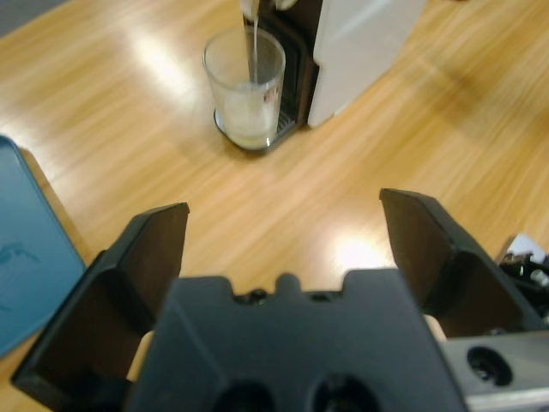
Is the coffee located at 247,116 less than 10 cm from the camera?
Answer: No
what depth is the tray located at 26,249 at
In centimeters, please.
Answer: 26.3 cm
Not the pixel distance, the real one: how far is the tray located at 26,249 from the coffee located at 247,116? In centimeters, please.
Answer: 27.1 cm
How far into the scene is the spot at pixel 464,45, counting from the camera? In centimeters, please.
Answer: 40.5 cm
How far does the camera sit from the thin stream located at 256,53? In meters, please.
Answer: 0.250 m
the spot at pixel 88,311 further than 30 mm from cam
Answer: Yes
